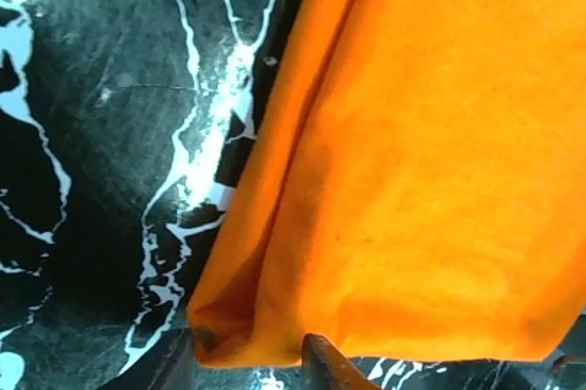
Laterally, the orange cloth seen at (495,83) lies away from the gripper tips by 0.070 m to the right.
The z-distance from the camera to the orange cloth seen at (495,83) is 0.159 m.
